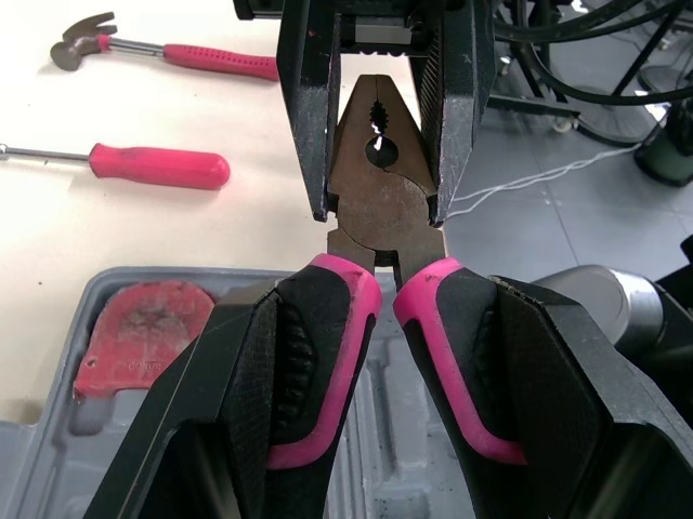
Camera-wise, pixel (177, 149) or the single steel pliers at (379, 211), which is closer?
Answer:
The nearer one is the single steel pliers at (379, 211).
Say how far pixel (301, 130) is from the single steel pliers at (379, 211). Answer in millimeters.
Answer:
The distance is about 27 mm.
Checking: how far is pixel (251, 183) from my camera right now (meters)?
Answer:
Close to 0.299 m.
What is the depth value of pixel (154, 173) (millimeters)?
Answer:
Roughly 277 mm from the viewpoint.
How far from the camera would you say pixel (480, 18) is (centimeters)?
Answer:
11.1 cm from the camera.
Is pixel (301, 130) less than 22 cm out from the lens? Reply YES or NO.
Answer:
YES
